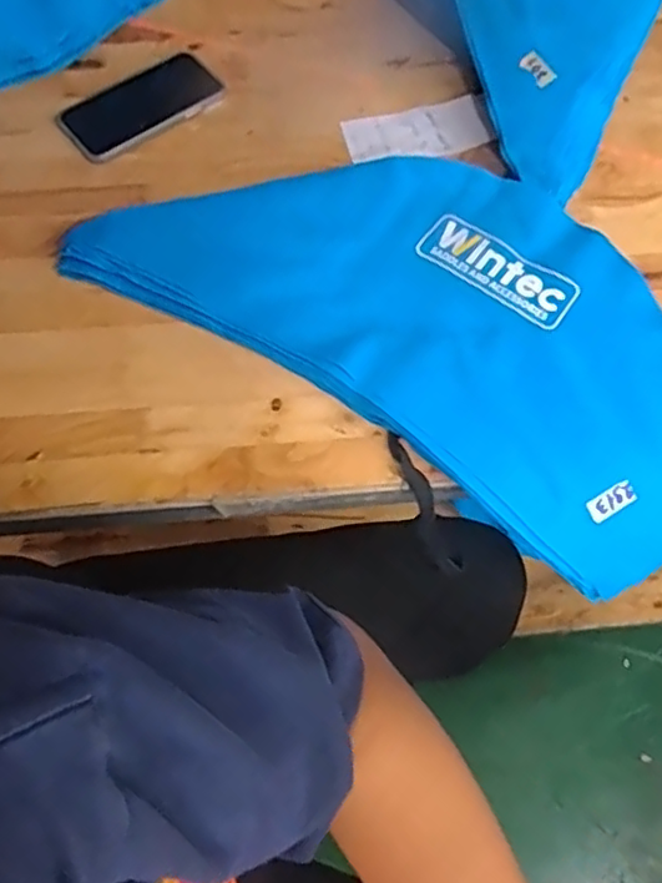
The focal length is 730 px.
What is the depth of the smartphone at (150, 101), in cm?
66.6
